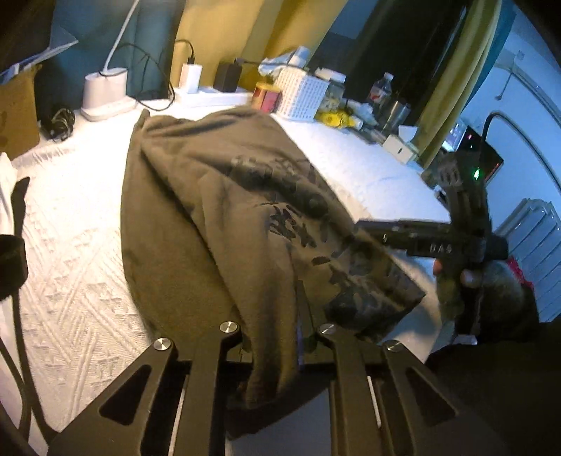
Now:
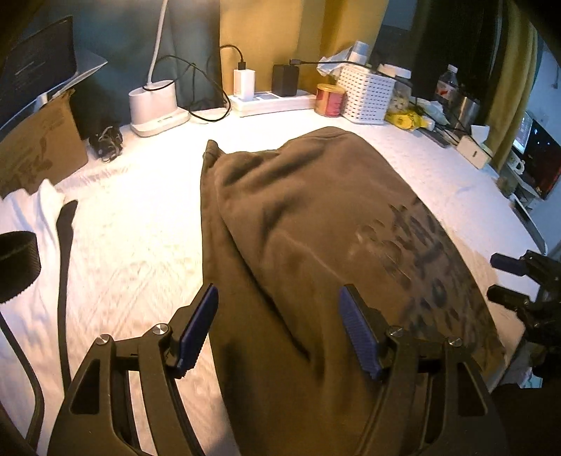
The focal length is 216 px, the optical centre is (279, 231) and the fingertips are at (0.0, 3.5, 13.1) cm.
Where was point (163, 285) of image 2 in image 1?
[115, 248]
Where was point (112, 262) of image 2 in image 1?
[64, 232]
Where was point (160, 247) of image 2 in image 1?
[111, 215]
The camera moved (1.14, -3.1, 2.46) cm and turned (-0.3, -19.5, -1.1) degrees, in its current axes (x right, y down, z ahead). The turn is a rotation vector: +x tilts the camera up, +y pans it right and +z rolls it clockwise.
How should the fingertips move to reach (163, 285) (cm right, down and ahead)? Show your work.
In image 1: (115, 248)
Lens distortion: too large to triangulate
Estimated depth ≈ 14.5 cm
Right of the camera ≈ -8.9 cm
Down from the camera ≈ 4.1 cm
From the fingertips = (right, down, depth) - fingertips = (-8.9, 4.1, 14.5) - (0.0, 3.5, 13.1) = (-8.9, 0.6, 1.4) cm
If I closed now, would that point be between the fingertips? no
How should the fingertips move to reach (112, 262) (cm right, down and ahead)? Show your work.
In image 1: (64, 232)
Lens distortion: too large to triangulate
Estimated depth ≈ 14.7 cm
Right of the camera ≈ -14.8 cm
Down from the camera ≈ 2.7 cm
From the fingertips = (right, down, depth) - fingertips = (-14.8, 2.7, 14.7) - (0.0, 3.5, 13.1) = (-14.8, -0.8, 1.6) cm
If I closed now, would that point be between the fingertips? no
